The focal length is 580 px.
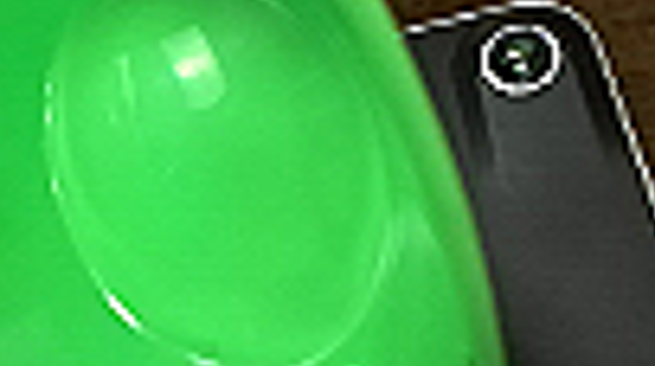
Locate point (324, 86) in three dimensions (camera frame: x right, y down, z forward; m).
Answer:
(-0.001, -0.024, 0.143)

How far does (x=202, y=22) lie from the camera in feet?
0.50

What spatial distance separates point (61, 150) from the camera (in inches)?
6.99

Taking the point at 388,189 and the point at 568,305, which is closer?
the point at 388,189

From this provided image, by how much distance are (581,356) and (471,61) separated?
22.5 cm

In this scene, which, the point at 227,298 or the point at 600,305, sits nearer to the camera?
the point at 227,298

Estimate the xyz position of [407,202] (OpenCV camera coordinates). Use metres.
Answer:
(0.018, 0.004, 0.135)

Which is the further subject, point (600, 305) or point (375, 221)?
point (600, 305)

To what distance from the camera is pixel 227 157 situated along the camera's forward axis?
0.16 meters

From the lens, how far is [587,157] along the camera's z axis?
0.42 meters

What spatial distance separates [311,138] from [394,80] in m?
0.07

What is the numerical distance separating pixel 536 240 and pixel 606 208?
0.167 feet

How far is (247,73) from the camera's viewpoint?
15.1cm

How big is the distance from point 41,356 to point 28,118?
7.3 centimetres

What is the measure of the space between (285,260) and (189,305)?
3.8 centimetres

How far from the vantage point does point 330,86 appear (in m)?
0.14

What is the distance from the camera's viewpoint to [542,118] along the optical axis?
17.18 inches

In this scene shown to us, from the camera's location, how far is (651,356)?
1.257 feet

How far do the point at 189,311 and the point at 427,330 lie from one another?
81mm

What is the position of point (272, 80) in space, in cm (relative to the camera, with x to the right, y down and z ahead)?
(-1.4, -2.7, 14.9)

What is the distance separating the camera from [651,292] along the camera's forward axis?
39.2cm

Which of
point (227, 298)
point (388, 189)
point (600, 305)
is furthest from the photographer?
point (600, 305)

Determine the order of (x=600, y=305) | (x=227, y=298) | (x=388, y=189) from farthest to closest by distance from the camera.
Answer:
1. (x=600, y=305)
2. (x=227, y=298)
3. (x=388, y=189)
